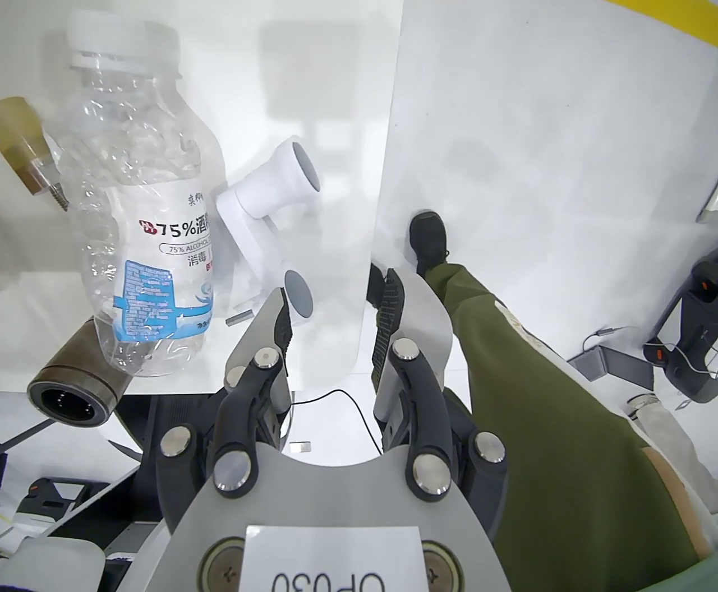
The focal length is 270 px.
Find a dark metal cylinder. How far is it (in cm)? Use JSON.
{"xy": [73, 382], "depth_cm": 15.9}
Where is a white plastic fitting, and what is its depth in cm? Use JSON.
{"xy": [269, 195], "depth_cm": 14.2}
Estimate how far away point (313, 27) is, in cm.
12.2
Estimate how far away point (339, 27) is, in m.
0.122
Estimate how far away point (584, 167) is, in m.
0.746
